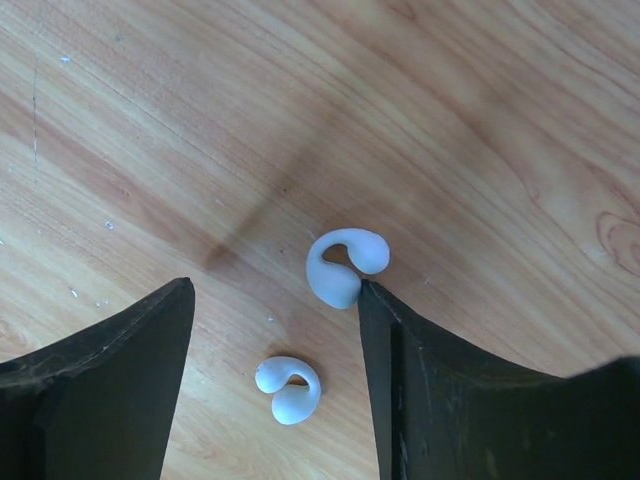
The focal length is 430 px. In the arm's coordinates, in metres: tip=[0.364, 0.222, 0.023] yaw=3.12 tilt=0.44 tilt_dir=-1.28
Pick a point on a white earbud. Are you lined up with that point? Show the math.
White earbud: at (295, 399)
Going straight down, the gripper lands at: (276, 278)
Gap right in the image ≈ 0.008 m
Gap up in the image ≈ -0.051 m
Image right, in the arm's axes = (cos(yaw), sin(yaw)) = (cos(3.12), sin(3.12)) = (-1.000, 0.022)
Image up, in the arm's axes = (-sin(yaw), cos(yaw)) = (-0.022, -1.000)
Move = gap right × image right + gap up × image up = 0.008 × (-1.000, 0.022) + (-0.051) × (-0.022, -1.000) = (-0.007, 0.051) m
Target = tip + move = (0.364, 0.222) + (-0.007, 0.051) = (0.357, 0.273) m
Length of the move = √((-0.007)² + 0.051²) = 0.051 m
Lined up (within 0.02 m)? 0.051 ≥ 0.02, so no
